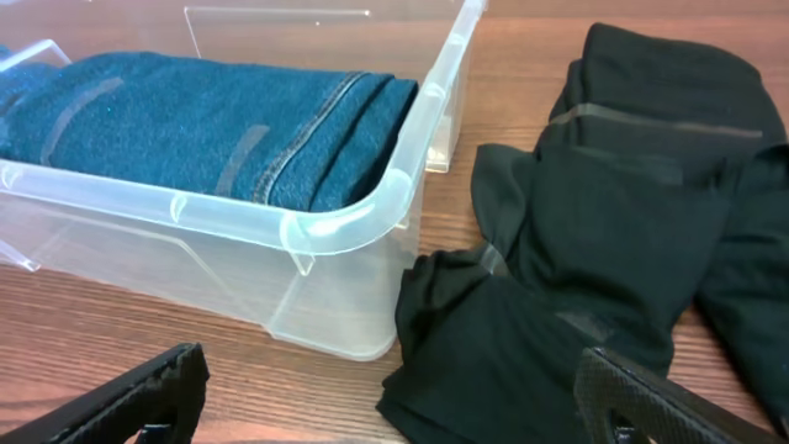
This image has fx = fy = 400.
what sideways move puts the gripper in line with the cloth at pixel <629, 216>? Roughly is fine.

0.13 metres right

teleop check: sideways distance from claw to the container at pixel <291, 270>? Roughly is fine.

0.04 metres left

How much distance separates the camera from the cloth at pixel <629, 216>? Roughly is fine.

~0.21 metres

